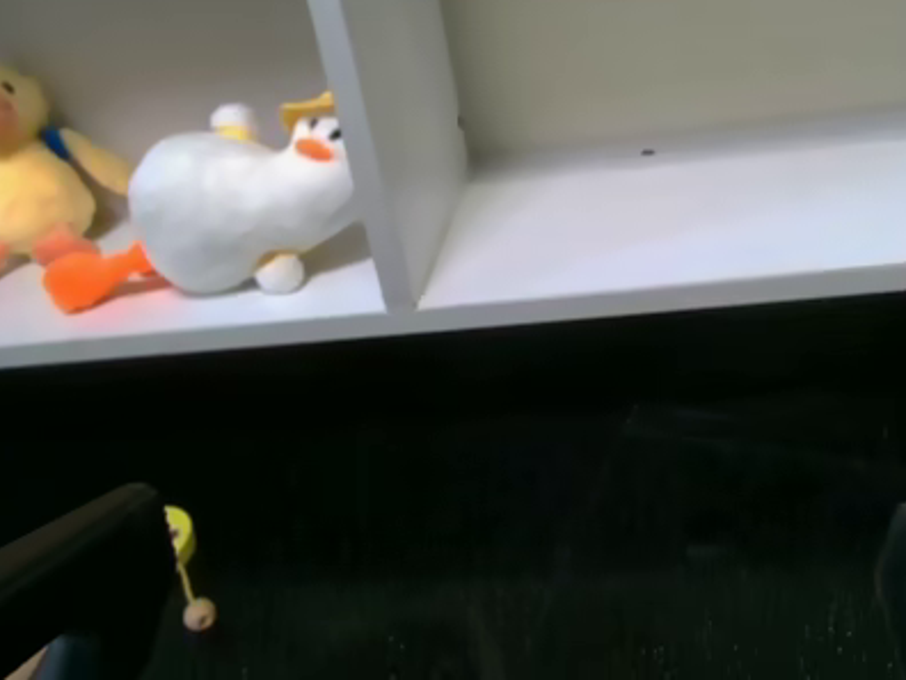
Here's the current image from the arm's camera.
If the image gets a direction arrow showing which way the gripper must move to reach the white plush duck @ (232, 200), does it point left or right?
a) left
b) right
a
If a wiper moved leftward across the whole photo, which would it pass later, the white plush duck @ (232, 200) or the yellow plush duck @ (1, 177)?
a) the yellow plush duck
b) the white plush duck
a
